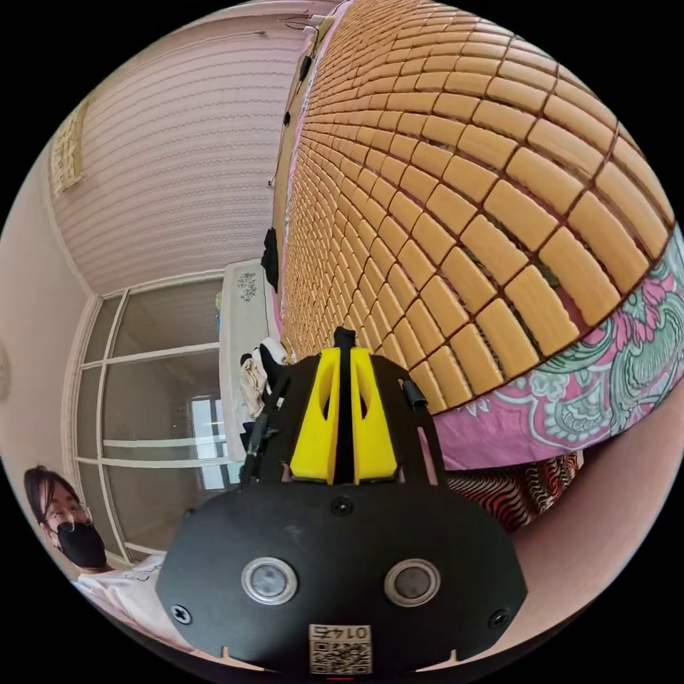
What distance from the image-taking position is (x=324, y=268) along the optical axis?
1.448ft

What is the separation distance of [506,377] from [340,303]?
1.010 feet

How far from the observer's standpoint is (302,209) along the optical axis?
1.820 ft

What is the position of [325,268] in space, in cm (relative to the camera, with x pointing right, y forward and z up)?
(-3.6, 43.5, 18.2)

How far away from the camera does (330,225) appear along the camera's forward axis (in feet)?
1.199

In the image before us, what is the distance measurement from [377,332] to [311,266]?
369 mm

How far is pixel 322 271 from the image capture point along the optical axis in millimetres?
458

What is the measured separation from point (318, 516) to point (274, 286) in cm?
177.0

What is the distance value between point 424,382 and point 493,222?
0.162 metres

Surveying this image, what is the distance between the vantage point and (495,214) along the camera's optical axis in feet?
0.313

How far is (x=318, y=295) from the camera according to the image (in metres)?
0.512

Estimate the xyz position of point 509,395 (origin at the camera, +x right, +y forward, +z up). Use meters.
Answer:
(0.130, 0.118, -0.037)

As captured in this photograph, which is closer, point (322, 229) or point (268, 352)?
point (322, 229)

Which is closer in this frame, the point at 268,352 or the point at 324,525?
the point at 324,525

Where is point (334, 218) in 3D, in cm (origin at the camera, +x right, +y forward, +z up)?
(-1.2, 34.2, 25.2)

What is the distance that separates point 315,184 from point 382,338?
44.3 cm

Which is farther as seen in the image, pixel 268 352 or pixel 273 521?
pixel 268 352

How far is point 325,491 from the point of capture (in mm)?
47

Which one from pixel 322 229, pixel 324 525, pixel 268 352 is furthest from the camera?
pixel 268 352

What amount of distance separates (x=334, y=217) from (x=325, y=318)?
0.235 metres

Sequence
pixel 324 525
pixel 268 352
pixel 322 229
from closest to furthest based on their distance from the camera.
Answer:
pixel 324 525
pixel 322 229
pixel 268 352

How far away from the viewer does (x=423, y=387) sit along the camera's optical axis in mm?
201

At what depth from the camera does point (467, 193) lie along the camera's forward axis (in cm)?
10.8
